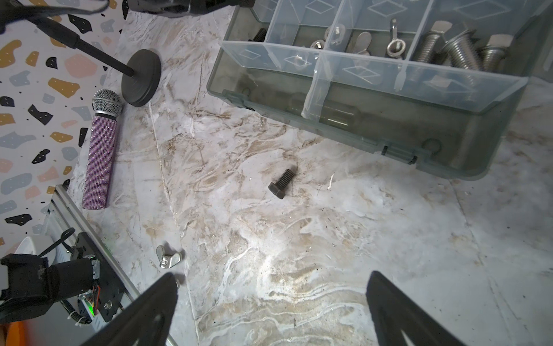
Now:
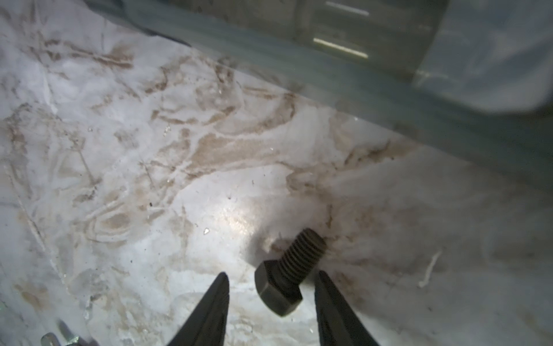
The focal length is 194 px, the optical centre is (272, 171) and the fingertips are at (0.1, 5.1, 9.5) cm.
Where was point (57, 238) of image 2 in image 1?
[178, 193]
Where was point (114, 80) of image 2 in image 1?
[222, 123]
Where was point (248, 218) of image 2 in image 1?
[267, 170]
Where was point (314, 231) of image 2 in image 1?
[291, 172]
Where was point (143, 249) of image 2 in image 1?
[221, 192]
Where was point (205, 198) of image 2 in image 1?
[251, 164]
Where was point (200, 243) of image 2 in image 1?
[247, 184]
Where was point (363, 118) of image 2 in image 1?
[307, 130]
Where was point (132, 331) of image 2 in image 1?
[206, 238]
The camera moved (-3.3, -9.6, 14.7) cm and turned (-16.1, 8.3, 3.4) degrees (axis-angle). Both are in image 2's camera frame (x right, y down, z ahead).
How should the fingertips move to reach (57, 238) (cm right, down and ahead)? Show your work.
In image 1: (178, 193)
Lens distortion: small
Corrected for the turn = (178, 193) rotated by (16.1, -8.3, -3.4) degrees = (140, 145)
Parallax in y = 145 - 238 = -93 px
Pixels from centre = 145 - 171 = -26 px
Depth = (focal length * move down - pixels from centre * move ahead) / parallax = (194 * (-9.6) - (-26) * 14.7) / (-93) = (-1862.4 - (-382.2)) / (-93) = -1480.2 / (-93) = 15.9 cm
Right of the camera ~ -17.6 cm
Down from the camera ~ 5.1 cm
From the fingertips = (right, down, depth) - fingertips = (-17.6, 5.1, 15.9) - (0.1, 5.1, 9.5) = (-17.7, 0.0, 6.4) cm
Between the fingers? no
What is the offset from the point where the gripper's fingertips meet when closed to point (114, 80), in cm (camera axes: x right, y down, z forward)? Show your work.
In image 1: (222, 123)
Lens distortion: small
Corrected for the turn = (222, 123) rotated by (16.1, -8.3, -3.4) degrees = (177, 59)
Parallax in x = 177 - 114 = 63 px
Pixels from centre = 177 - 272 = -95 px
Depth = (focal length * move right - pixels from centre * move ahead) / parallax = (194 * (-3.3) - (-95) * 14.7) / 63 = (-640.2 - (-1396.5)) / 63 = 756.3 / 63 = 12.0 cm
Right of the camera ~ -9.8 cm
Down from the camera ~ -5.3 cm
From the fingertips = (right, down, depth) - fingertips = (-9.8, -5.3, 12.0) - (0.1, 5.1, 9.5) = (-9.9, -10.4, 2.5) cm
Between the fingers? no
